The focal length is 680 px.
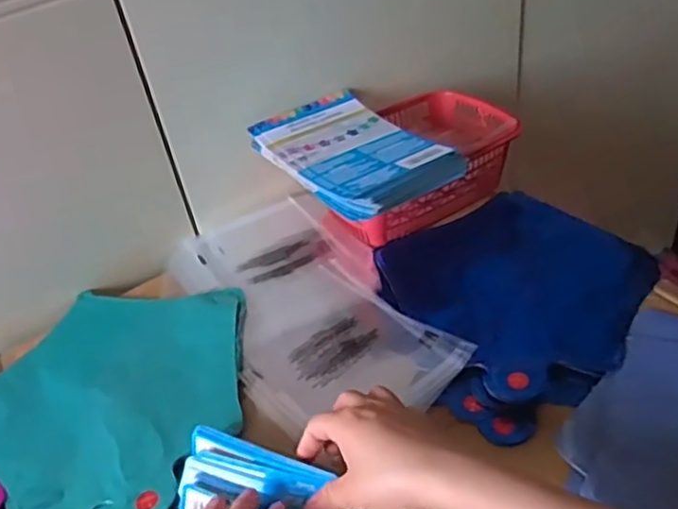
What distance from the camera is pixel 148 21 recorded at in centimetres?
65.5

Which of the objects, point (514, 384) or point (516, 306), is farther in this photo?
point (516, 306)

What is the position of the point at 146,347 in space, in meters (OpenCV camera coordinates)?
(-0.172, 0.083, 0.607)

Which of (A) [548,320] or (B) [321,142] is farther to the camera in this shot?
(B) [321,142]

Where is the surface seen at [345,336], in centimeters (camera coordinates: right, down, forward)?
(0.6, 7.1, 58.3)

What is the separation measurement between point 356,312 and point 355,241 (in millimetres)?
107

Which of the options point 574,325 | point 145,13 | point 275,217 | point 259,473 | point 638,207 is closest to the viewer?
point 259,473

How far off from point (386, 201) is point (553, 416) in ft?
0.727

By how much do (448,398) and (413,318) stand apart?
8.9 centimetres

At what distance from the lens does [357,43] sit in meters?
0.779

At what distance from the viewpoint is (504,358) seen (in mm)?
522

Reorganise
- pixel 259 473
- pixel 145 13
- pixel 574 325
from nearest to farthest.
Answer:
pixel 259 473
pixel 574 325
pixel 145 13

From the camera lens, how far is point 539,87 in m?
1.416

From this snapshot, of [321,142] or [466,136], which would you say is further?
[466,136]

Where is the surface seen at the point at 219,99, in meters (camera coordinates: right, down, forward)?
(-0.128, -0.166, 0.731)

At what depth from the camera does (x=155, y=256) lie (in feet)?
2.330

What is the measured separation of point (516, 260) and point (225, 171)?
329 millimetres

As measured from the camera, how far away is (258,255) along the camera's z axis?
2.267 ft

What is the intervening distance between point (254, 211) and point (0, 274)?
25.8cm

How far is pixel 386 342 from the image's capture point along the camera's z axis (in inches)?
22.46

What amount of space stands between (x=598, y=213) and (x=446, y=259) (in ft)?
3.106

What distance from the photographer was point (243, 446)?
18.80 inches

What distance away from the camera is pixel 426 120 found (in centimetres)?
79.5
